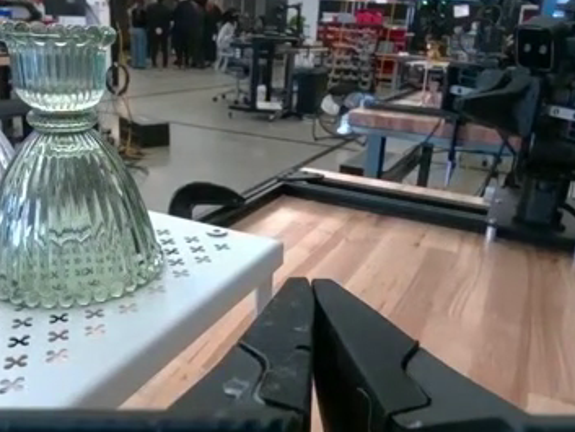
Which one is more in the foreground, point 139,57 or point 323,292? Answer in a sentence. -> That's point 323,292.
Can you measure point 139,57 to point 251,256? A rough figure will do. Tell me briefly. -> Around 542cm, point to point.
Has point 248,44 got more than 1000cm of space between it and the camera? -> no
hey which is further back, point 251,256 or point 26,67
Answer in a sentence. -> Point 251,256 lies farther out.
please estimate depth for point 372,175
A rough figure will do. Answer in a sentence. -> The camera is 198cm from point 372,175.
